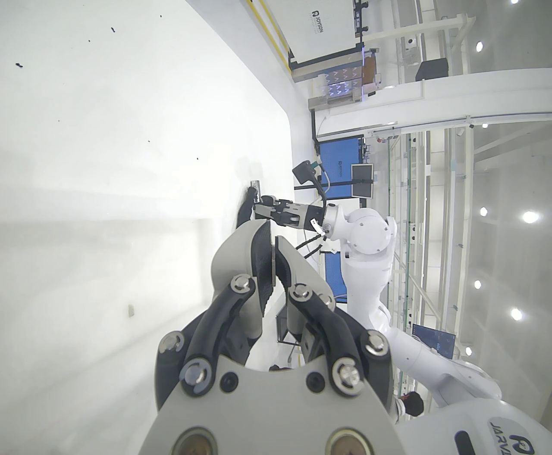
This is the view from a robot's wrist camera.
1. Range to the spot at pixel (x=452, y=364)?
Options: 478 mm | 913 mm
478 mm
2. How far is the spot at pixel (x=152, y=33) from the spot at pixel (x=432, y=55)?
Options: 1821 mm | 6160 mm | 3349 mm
6160 mm
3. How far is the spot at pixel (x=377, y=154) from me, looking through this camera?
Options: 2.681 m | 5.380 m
5.380 m
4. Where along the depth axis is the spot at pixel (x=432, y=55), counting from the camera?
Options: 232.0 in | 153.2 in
153.2 in
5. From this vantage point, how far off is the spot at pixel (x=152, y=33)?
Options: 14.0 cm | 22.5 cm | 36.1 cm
22.5 cm
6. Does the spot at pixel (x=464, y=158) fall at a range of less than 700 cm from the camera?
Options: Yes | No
Yes
